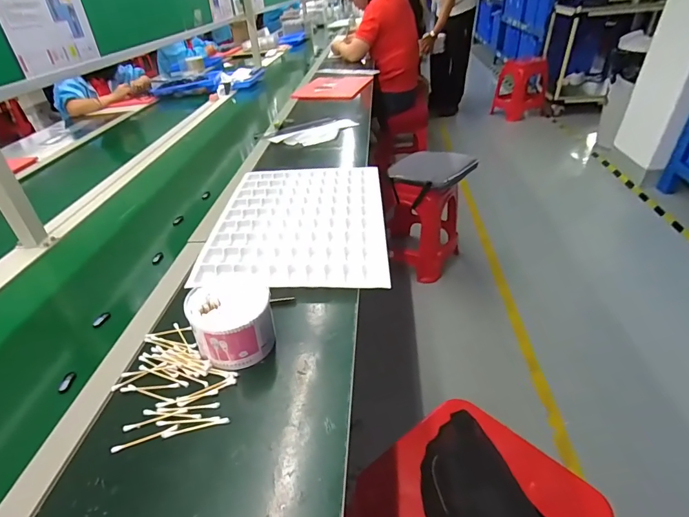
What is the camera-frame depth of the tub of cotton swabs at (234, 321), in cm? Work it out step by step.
Opposite edges: (185, 315), (272, 315)
Real size across the line of sight ≈ 11.8 cm
Apparent size = 272 − 185 = 87 px
Focal length ≈ 400 px
Depth = focal length × real size ÷ apparent size = 400 × 11.8 ÷ 87 = 54.3 cm
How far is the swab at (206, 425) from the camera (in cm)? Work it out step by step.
Opposite edges: (160, 434), (228, 418)
Real size across the line of sight ≈ 7.9 cm
Apparent size = √((228 − 160)² + (434 − 418)²) = 70 px
Depth = focal length × real size ÷ apparent size = 400 × 7.9 ÷ 70 = 45.1 cm
